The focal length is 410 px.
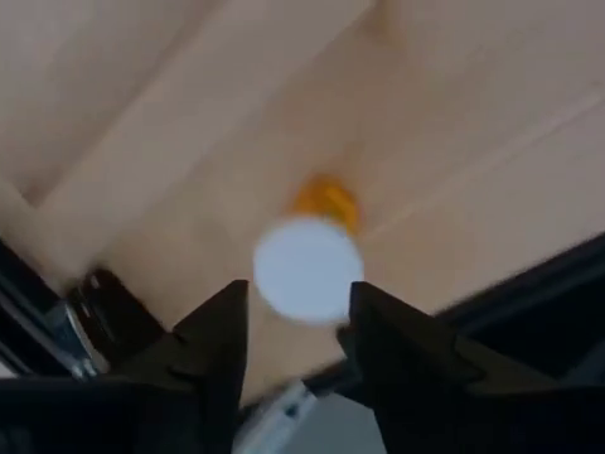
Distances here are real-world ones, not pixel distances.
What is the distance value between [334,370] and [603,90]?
216 millimetres

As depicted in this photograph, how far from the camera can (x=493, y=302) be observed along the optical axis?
0.242 meters

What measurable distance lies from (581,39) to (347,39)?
0.098 m

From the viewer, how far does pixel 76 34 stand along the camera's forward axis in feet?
0.678

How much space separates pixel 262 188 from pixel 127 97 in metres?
0.090

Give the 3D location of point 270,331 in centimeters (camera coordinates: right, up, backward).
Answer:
(-2.3, -7.2, -28.0)

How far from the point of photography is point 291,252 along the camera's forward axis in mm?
175

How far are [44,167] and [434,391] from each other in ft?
0.868

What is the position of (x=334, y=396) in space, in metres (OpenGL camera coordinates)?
(0.022, -0.122, -0.294)

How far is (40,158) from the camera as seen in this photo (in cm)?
24.2

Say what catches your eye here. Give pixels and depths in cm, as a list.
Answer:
- white cap [308, 267]: 17.7 cm

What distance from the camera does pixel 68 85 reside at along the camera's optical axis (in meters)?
0.219

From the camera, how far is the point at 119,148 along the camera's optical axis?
0.233 metres

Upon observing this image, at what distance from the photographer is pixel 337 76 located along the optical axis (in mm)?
202

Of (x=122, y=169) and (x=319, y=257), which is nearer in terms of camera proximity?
(x=319, y=257)

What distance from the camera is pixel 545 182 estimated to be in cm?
21.2

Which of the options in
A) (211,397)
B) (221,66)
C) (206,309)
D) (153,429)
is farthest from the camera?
(221,66)
